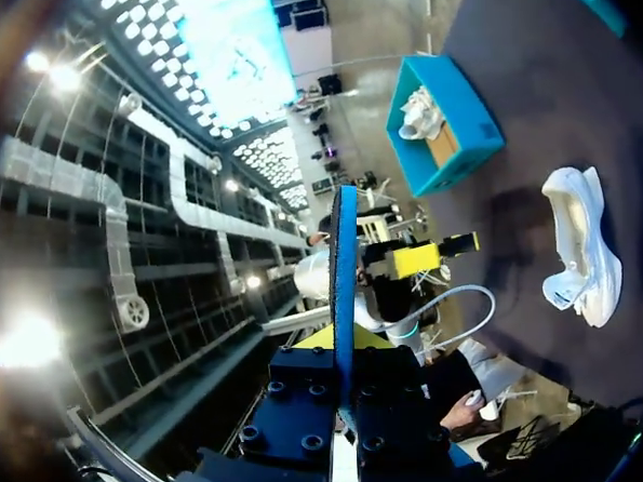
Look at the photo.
As far as I can tell, pixel (x=471, y=110) is 0.37 m from the camera.
The scene depth at the insole at (x=344, y=256) is 0.08 m.
Between pixel (x=411, y=84) and pixel (x=280, y=175), the more distant from the lens is pixel (x=280, y=175).
Pixel (x=172, y=210) appears at a camera distance of 4.70 m.
